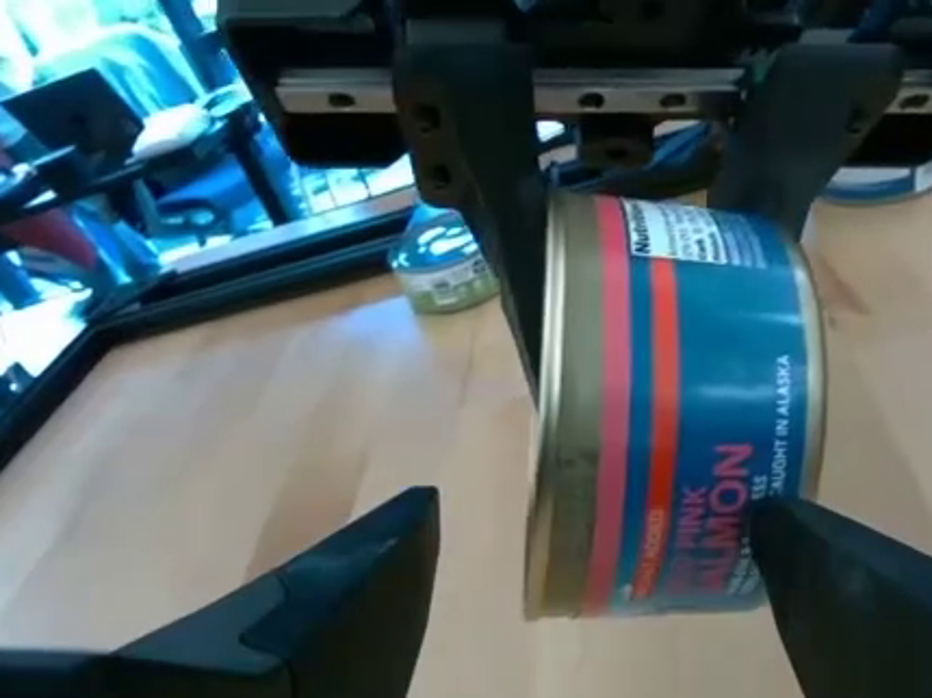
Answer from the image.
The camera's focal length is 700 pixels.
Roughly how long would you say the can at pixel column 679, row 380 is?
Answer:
2.9 inches
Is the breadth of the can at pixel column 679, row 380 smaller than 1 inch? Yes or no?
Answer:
no
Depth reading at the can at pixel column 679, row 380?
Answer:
4.3 inches
